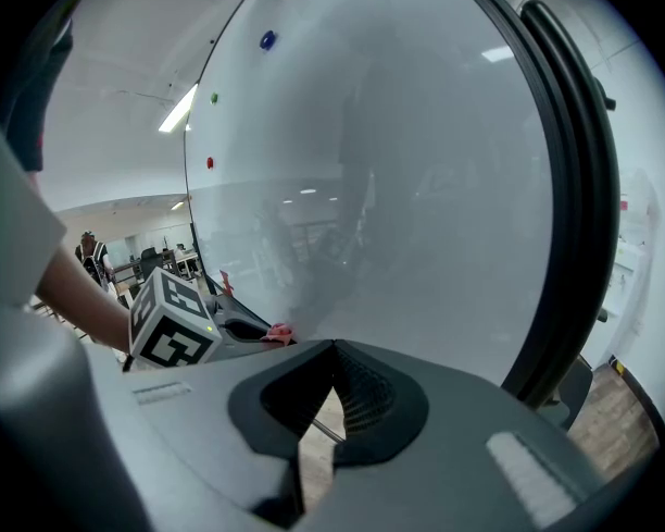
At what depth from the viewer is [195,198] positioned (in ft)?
1.765

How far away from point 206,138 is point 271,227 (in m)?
0.381

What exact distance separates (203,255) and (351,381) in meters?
0.910

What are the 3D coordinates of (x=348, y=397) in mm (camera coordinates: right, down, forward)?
(9, 82, 87)

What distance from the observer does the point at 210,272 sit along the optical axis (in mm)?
697

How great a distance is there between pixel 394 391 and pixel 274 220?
0.737 ft

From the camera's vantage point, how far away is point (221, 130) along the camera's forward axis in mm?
241

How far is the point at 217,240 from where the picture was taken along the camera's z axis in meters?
0.437

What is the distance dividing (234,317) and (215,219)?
0.320m

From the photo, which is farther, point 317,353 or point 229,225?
point 229,225

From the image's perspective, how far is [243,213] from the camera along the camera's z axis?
0.867 ft

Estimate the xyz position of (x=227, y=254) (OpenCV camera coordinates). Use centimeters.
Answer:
(-28.0, -3.0, 39.5)

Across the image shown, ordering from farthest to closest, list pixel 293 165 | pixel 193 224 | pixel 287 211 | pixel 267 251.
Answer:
pixel 193 224 > pixel 267 251 > pixel 287 211 > pixel 293 165

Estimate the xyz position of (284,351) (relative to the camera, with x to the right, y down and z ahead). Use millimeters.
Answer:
(-26, 47, 83)

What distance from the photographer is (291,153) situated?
16.0cm

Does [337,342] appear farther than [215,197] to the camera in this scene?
No

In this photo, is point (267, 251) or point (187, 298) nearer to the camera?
point (187, 298)

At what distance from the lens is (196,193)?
1.664 ft

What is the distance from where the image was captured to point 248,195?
0.238 m

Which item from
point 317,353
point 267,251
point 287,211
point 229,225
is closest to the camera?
point 317,353

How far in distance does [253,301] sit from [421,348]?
0.357 m

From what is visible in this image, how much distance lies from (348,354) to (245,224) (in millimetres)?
282

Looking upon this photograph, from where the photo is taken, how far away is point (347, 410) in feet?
0.286
